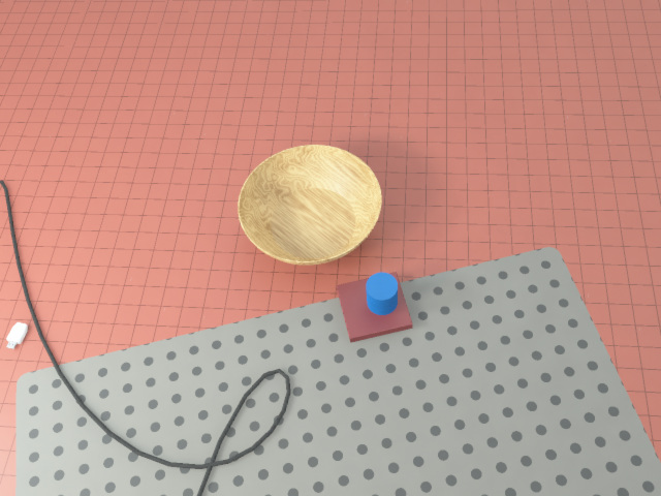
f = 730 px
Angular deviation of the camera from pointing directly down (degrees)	32°
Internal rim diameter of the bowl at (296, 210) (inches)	5.6 in
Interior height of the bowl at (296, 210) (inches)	1.5 in
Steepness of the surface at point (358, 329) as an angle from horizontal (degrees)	0°
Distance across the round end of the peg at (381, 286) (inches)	1.2 in
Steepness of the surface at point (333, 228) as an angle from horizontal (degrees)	0°
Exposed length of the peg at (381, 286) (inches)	1.2 in
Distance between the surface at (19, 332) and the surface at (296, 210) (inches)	11.8 in
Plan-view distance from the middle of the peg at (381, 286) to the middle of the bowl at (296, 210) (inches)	4.7 in
